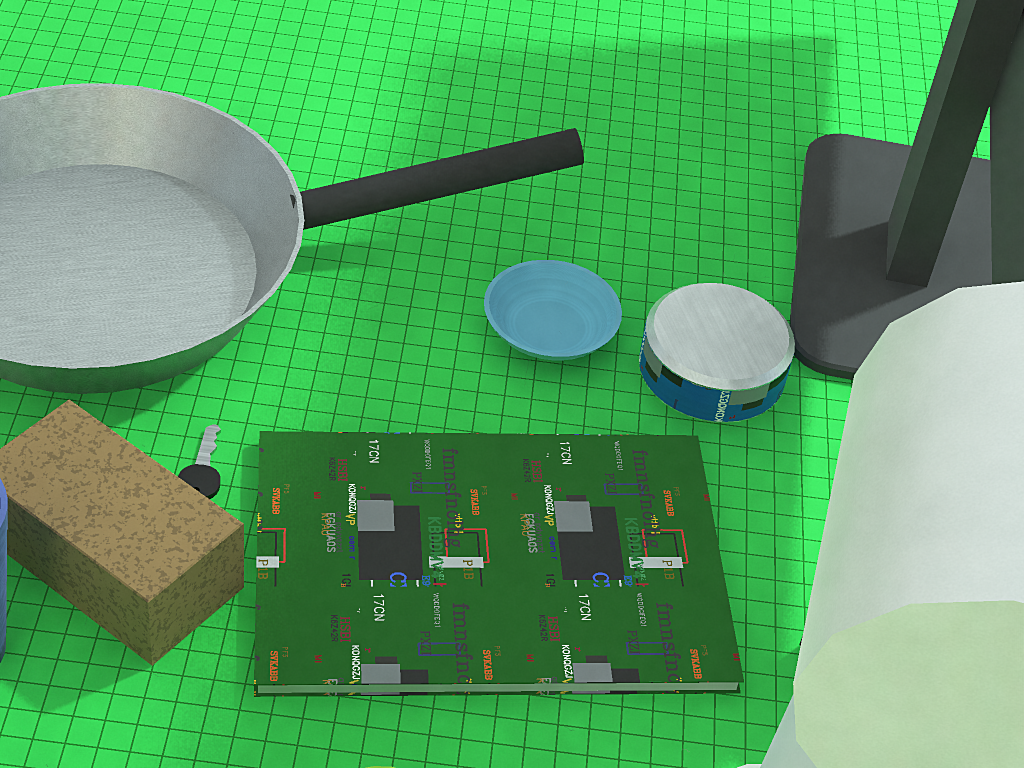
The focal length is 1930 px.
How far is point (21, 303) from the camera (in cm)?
108.9
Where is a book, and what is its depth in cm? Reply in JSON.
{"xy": [488, 566], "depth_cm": 98.3}
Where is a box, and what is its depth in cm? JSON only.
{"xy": [117, 532], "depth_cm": 92.3}
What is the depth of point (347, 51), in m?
1.29
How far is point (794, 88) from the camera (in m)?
1.31
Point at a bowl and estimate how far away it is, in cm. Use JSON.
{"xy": [552, 309], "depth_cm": 112.8}
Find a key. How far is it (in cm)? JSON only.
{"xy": [202, 466], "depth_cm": 102.0}
